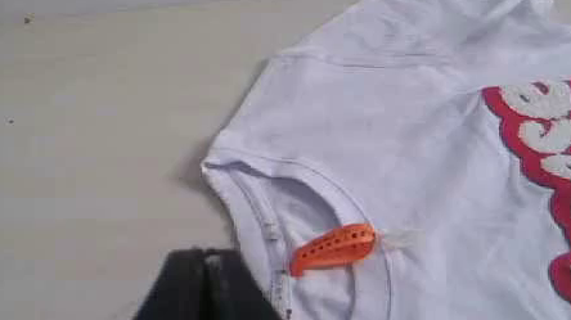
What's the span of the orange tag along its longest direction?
0.052 metres

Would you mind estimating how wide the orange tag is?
0.019 metres

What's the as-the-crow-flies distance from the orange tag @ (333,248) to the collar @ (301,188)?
0.068 metres

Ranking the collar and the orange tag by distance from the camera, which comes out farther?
the collar

